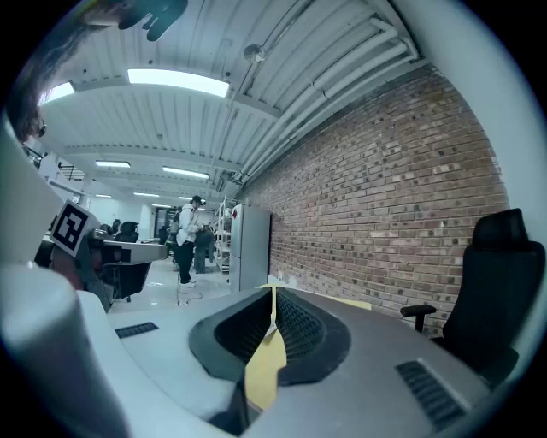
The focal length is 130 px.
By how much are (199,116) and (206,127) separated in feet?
0.859

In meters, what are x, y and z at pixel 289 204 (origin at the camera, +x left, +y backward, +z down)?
(-0.239, -1.918, -0.276)

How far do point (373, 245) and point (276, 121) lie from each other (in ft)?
6.599

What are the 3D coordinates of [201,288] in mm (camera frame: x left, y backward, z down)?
(1322, -2043, 1200)

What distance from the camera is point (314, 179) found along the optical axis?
1518 mm

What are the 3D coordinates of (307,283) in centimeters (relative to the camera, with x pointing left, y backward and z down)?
(-40.9, -145.3, 72.9)

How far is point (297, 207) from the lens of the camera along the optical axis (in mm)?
1765

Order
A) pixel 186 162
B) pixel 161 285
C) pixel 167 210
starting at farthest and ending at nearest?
1. pixel 167 210
2. pixel 186 162
3. pixel 161 285

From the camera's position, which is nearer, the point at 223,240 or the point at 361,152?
the point at 361,152

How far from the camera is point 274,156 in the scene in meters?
2.377

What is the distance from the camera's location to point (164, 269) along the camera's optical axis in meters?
2.592

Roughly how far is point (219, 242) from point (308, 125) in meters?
3.501

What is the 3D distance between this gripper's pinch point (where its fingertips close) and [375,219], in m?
1.144

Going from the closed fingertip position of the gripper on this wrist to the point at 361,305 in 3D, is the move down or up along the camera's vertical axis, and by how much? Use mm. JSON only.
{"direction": "down", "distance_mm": 343}

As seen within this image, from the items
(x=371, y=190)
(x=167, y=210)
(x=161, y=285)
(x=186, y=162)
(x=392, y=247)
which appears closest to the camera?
(x=392, y=247)

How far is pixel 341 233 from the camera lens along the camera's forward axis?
115.8 centimetres

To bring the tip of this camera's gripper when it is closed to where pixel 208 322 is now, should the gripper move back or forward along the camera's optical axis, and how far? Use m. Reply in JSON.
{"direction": "back", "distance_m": 0.053}

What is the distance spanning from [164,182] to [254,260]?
4658mm

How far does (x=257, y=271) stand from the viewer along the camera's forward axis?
2.093m

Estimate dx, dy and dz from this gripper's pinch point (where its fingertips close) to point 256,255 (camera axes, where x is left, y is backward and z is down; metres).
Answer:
(0.269, -1.995, 0.481)

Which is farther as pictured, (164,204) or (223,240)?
(164,204)

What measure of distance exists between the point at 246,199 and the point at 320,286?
2.984m

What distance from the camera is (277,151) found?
2100 millimetres

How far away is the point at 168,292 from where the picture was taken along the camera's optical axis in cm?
161.5

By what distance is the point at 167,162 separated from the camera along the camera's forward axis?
9.388ft

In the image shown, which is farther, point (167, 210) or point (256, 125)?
point (167, 210)

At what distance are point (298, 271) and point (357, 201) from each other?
1091mm
